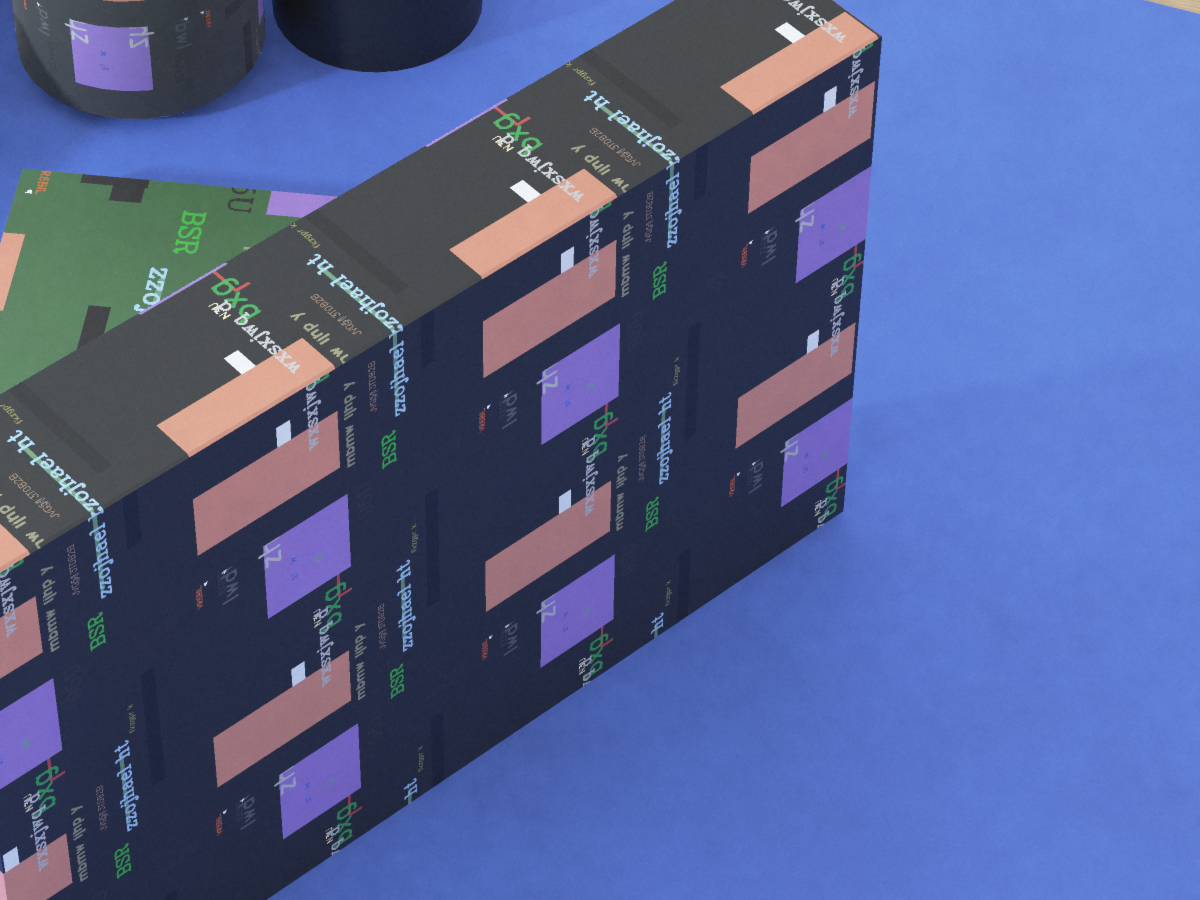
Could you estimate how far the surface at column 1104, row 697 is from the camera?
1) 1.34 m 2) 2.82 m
1

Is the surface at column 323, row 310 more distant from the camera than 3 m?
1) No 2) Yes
1

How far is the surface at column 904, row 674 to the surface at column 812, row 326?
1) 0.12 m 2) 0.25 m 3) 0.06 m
1

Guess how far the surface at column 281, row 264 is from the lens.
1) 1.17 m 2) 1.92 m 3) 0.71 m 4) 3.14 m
1

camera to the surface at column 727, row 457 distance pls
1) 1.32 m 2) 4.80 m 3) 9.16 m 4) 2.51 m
1

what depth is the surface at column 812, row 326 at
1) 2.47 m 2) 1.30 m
2

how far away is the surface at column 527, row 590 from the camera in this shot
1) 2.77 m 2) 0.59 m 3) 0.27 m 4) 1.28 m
4

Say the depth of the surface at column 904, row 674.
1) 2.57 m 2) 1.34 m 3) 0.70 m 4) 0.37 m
2

